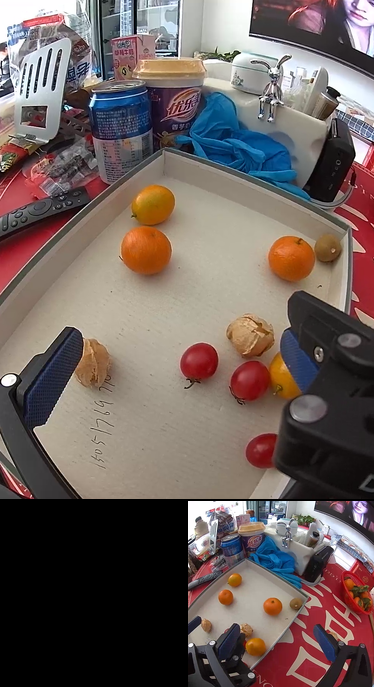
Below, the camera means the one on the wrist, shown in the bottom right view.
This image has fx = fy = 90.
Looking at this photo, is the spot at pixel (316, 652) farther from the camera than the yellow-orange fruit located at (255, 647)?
yes

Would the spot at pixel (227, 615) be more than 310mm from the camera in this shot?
no

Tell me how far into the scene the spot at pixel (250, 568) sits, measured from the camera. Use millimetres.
Maybe 248mm.

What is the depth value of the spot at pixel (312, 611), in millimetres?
It's 204mm away.

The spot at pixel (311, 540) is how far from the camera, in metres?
Estimated at 0.17m.

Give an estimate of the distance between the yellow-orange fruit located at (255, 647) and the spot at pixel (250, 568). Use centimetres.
Looks like 21cm.

